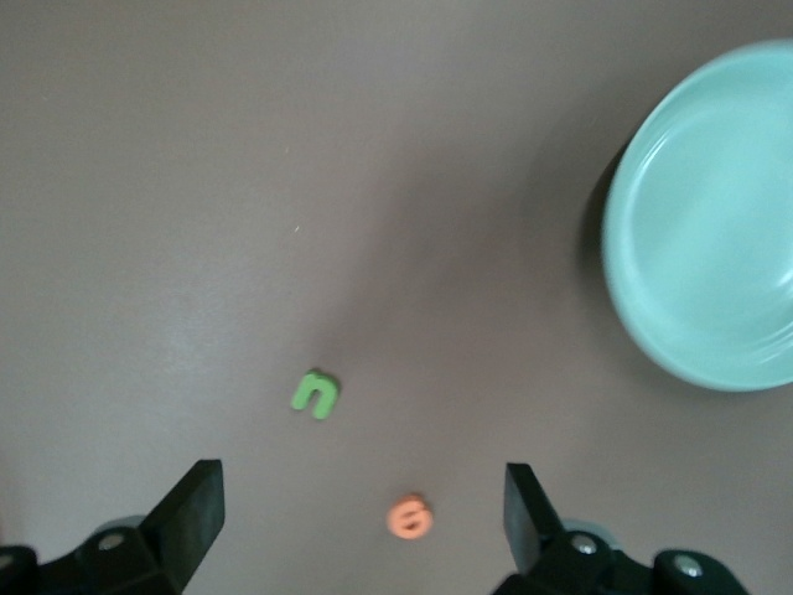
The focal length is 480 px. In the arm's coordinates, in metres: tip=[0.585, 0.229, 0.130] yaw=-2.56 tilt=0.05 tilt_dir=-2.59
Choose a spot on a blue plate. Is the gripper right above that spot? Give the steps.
Blue plate: at (698, 226)
Going straight down, the gripper lands at: (369, 370)
Error right in the image ≈ 0.206 m
Error up in the image ≈ 0.085 m
Image right, in the arm's axes = (cos(yaw), sin(yaw)) = (cos(-2.56), sin(-2.56)) = (-0.836, -0.549)
Image up, in the arm's axes = (-sin(yaw), cos(yaw)) = (0.549, -0.836)
Move = error right × image right + error up × image up = 0.206 × (-0.836, -0.549) + 0.085 × (0.549, -0.836) = (-0.126, -0.184) m
Target = tip + move = (0.585, 0.229) + (-0.126, -0.184) = (0.459, 0.045) m
Length of the move = √((-0.126)² + (-0.184)²) = 0.223 m
Lined up (within 0.02 m)? 0.223 ≥ 0.02, so no
